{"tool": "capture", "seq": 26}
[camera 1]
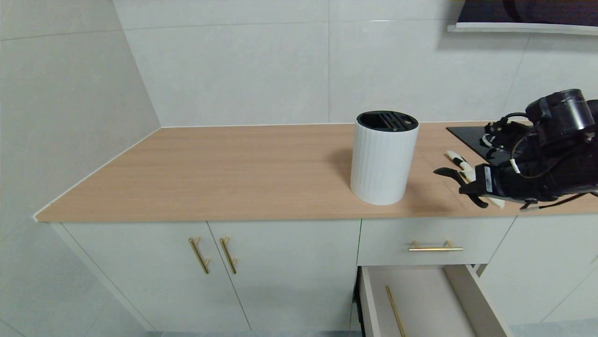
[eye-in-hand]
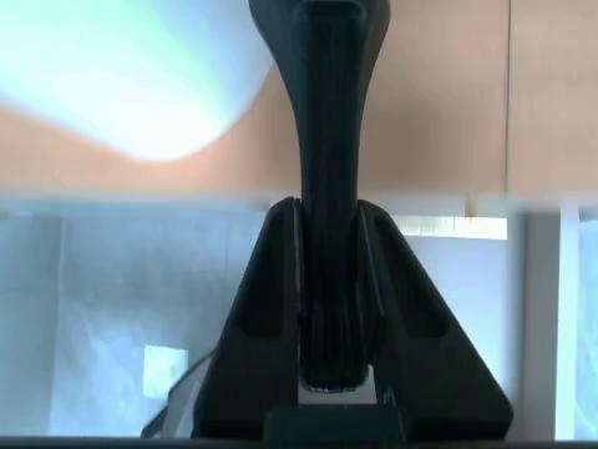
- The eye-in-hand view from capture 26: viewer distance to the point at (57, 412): 1222 millimeters
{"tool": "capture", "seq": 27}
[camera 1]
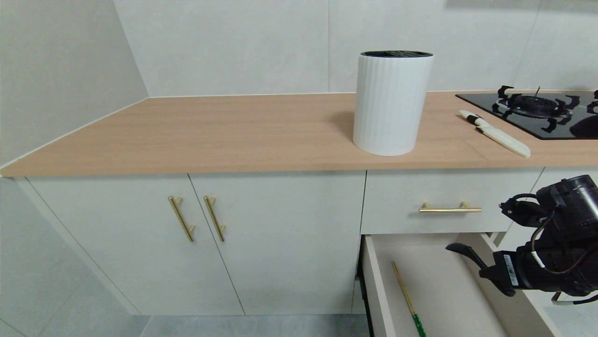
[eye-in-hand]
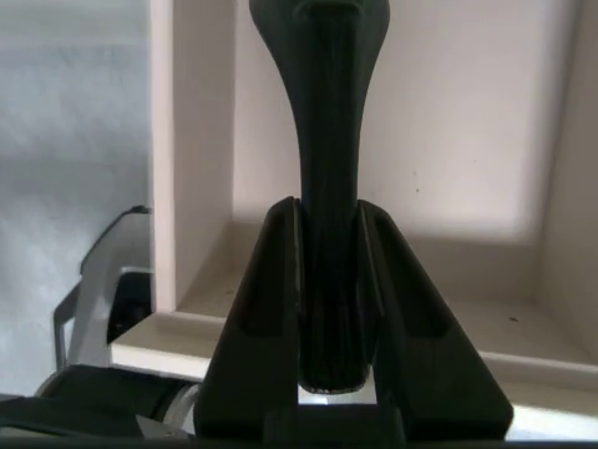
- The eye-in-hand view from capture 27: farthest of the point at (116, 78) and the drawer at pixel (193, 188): The point at (116, 78)
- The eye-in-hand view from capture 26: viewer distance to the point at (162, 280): 1110 millimeters
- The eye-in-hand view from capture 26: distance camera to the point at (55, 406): 1224 millimeters
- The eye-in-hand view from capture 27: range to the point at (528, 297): 388 millimeters
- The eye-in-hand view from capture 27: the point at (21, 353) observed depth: 1053 millimeters
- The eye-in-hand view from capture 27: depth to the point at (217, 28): 360 millimeters
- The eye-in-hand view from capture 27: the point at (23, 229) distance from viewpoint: 952 millimeters
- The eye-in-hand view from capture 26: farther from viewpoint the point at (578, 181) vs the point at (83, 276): The point at (83, 276)
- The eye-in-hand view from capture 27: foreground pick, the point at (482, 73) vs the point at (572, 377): The point at (572, 377)
